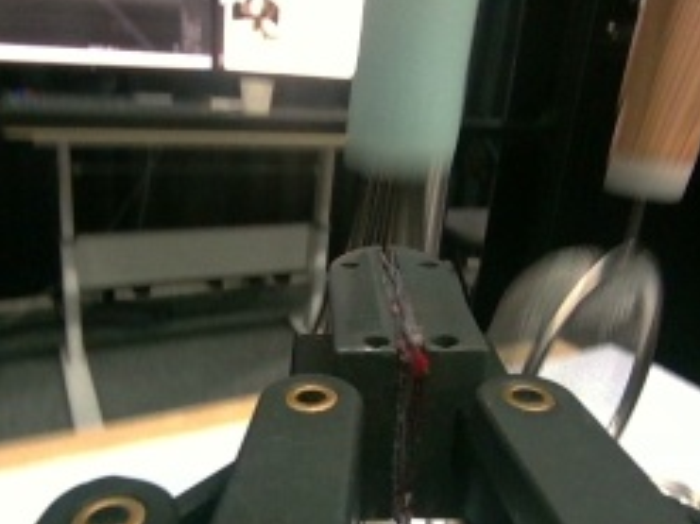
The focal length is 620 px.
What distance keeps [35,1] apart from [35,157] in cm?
62.4

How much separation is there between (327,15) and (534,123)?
640mm

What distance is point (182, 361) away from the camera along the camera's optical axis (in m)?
1.844

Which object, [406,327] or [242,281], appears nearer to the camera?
[406,327]

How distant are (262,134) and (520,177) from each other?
766 mm

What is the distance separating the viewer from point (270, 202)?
209.5cm

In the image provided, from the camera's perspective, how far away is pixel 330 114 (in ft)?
4.283

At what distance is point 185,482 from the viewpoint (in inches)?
16.51

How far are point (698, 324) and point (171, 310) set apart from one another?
1611 millimetres

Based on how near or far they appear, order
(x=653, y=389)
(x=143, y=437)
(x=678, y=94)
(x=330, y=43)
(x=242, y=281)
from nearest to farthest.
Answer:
1. (x=678, y=94)
2. (x=143, y=437)
3. (x=653, y=389)
4. (x=330, y=43)
5. (x=242, y=281)

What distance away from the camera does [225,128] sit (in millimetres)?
1120

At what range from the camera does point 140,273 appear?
171.2 cm

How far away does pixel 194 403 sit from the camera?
1633 mm

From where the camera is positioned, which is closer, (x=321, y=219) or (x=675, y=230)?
(x=675, y=230)

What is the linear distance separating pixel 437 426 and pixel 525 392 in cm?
1.3

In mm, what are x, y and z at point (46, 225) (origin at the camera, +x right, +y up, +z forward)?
(-977, 118, 1943)

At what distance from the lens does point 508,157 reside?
5.352 ft

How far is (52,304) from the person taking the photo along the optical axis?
1.980m

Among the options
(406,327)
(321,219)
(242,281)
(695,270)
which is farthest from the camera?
(242,281)

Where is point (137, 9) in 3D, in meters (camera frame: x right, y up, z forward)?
(-0.512, 0.606, 1.474)

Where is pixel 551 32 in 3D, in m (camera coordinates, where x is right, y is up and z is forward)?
(0.486, 0.556, 1.525)

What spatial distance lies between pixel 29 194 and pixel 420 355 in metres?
2.090

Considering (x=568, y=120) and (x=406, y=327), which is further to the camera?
(x=568, y=120)
